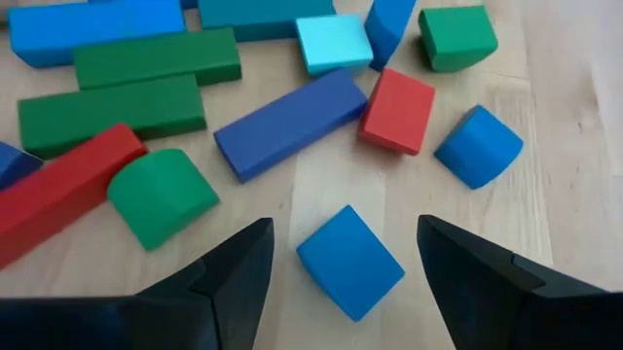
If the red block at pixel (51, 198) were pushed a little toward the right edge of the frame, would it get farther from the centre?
no

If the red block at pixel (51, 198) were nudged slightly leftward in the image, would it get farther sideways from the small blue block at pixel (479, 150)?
yes

